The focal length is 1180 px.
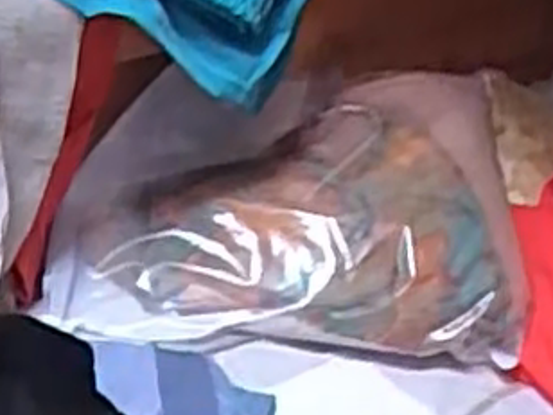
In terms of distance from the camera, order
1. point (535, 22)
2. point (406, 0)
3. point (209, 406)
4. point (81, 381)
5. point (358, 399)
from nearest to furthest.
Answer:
point (81, 381) → point (209, 406) → point (358, 399) → point (406, 0) → point (535, 22)

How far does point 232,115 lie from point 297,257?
0.122 metres

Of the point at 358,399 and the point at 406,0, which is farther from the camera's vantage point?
the point at 406,0

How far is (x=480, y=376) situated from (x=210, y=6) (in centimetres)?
32.9

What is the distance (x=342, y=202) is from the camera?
897mm

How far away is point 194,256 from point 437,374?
19.4cm

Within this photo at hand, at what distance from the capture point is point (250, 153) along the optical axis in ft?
2.987

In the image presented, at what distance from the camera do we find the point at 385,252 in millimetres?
861

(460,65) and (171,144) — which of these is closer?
(171,144)

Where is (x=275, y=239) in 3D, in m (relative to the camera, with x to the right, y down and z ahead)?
(-0.001, 0.024, 0.870)

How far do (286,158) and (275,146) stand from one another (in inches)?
0.52

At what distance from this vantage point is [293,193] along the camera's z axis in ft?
2.961

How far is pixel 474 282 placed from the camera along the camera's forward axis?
0.862 m

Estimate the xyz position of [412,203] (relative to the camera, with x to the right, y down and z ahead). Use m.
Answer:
(0.101, -0.003, 0.898)

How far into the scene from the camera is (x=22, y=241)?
810 mm

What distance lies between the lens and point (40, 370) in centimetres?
64.0

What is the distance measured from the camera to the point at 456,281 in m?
0.858

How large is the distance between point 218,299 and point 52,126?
0.182 metres

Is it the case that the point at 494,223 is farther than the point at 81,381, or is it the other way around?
the point at 494,223

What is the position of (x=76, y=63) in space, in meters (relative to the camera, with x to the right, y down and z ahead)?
(-0.134, -0.096, 0.779)

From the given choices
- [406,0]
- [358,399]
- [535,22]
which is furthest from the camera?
[535,22]

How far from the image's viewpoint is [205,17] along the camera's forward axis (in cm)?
80.1

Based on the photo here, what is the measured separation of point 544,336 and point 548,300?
0.087 feet
